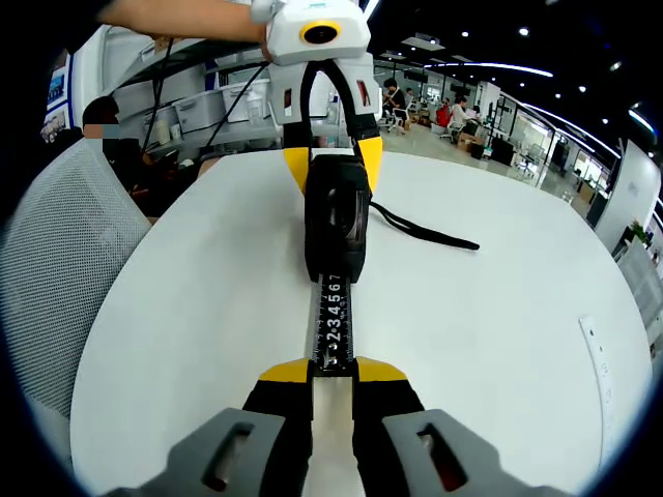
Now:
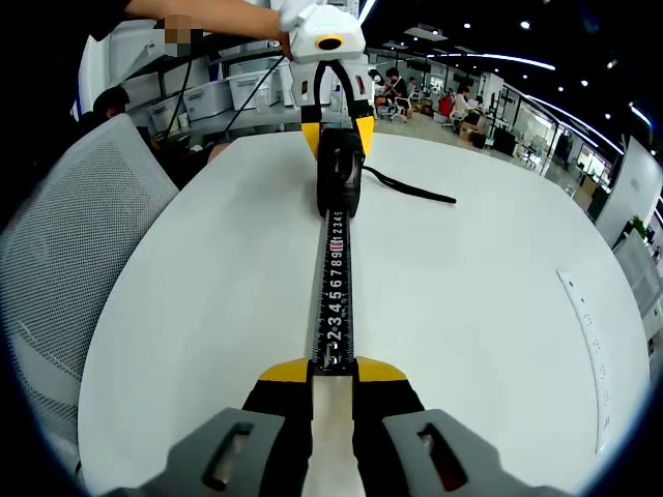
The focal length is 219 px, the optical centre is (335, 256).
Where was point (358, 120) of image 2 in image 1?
[361, 143]
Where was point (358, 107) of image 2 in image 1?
[361, 124]
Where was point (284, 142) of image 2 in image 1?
[273, 162]
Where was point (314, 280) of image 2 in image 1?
hidden
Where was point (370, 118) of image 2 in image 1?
[377, 139]
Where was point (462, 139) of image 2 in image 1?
[460, 150]
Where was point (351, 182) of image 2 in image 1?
[354, 237]
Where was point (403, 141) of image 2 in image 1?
[408, 160]
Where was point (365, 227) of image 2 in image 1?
[369, 293]
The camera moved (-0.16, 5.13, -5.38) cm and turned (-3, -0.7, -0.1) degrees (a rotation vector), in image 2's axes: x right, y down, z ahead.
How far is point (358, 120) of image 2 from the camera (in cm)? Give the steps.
In image 1: (361, 143)
Lens distortion: too large to triangulate
Estimated depth: about 21.2 cm
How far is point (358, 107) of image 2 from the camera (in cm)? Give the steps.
In image 1: (361, 124)
Lens distortion: too large to triangulate
Estimated depth: about 20.6 cm
